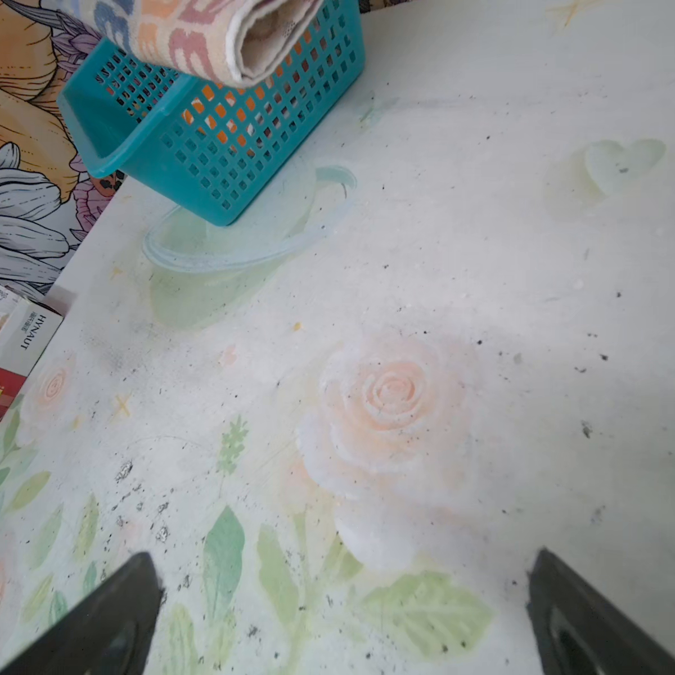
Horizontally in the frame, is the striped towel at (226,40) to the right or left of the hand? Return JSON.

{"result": "left"}

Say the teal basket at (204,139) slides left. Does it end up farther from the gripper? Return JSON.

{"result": true}

